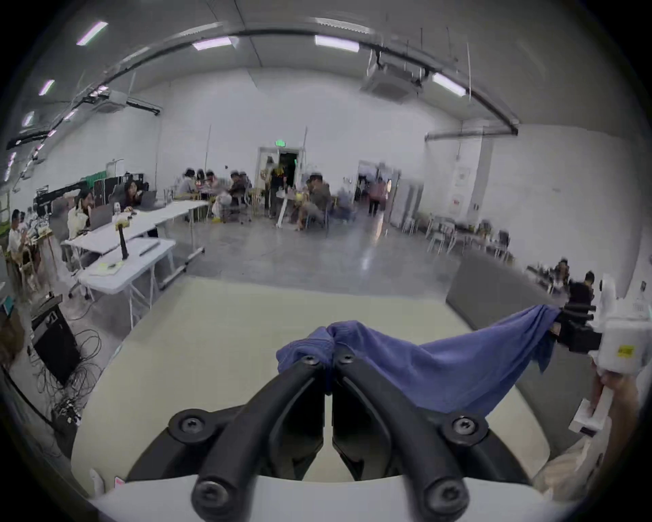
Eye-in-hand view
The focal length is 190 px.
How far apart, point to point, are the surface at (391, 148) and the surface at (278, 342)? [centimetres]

~709.1 cm

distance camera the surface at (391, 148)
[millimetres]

~5817 mm

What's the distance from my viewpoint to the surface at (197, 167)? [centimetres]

~542.1 cm

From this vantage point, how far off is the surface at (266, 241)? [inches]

~130.6 in

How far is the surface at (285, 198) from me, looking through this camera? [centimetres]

~388.0 cm

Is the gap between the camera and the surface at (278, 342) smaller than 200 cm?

yes

